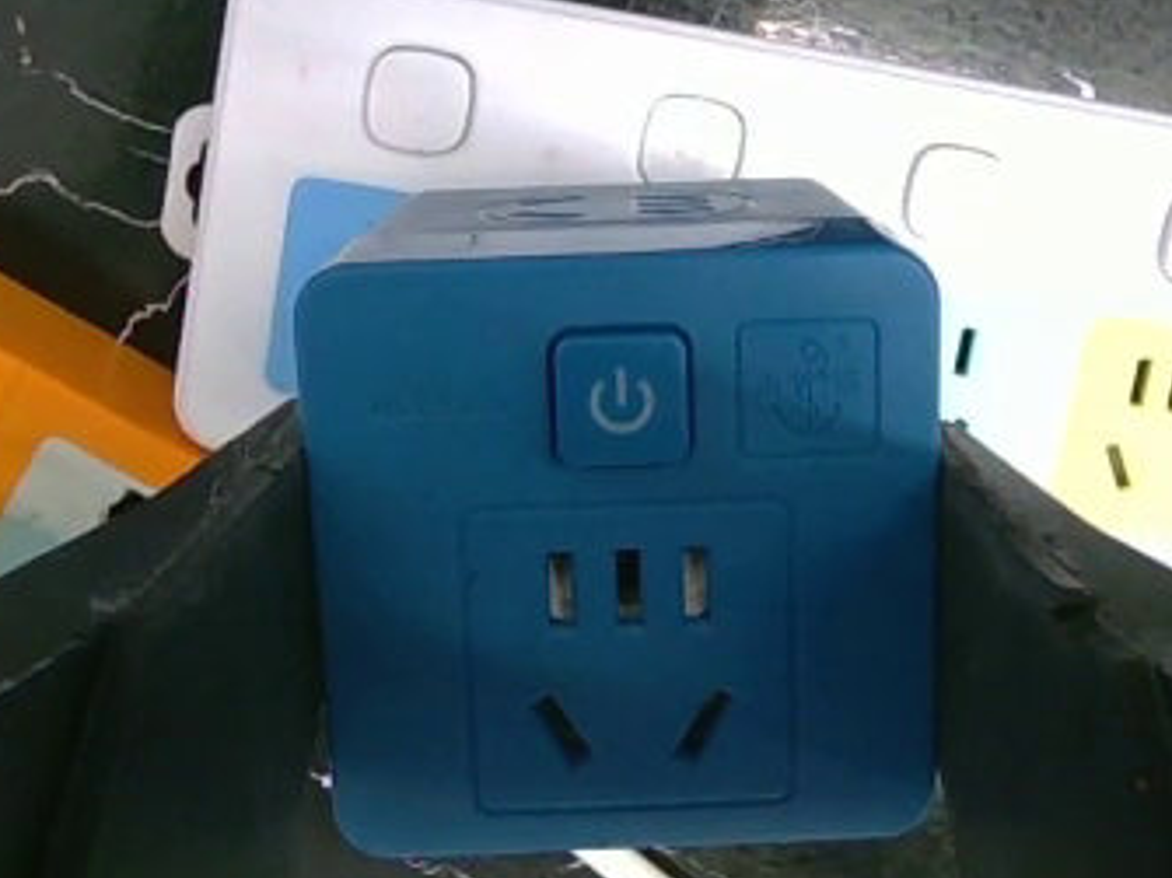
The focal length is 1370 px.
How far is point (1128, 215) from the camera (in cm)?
21.4
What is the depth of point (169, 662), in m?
0.09
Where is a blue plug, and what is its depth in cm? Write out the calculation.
Position in the image: (620, 421)
Endpoints: (316, 528), (931, 506)
Span in the image = √((931 - 316)² + (528 - 506)²) = 615 px
Actual span ≈ 5.7 cm
Depth = focal length · actual span / span in the image = 1370 · 5.7 / 615 = 12.7 cm
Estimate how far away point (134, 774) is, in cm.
8.4
